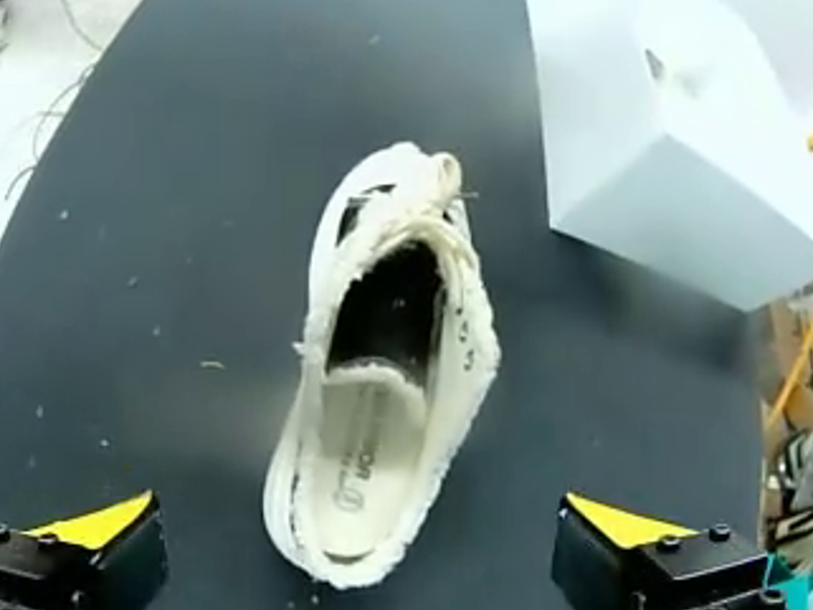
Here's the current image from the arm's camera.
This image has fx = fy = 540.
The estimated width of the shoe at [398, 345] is 0.09 metres.
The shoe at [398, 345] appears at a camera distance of 0.27 metres.
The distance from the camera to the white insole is 0.29 metres.
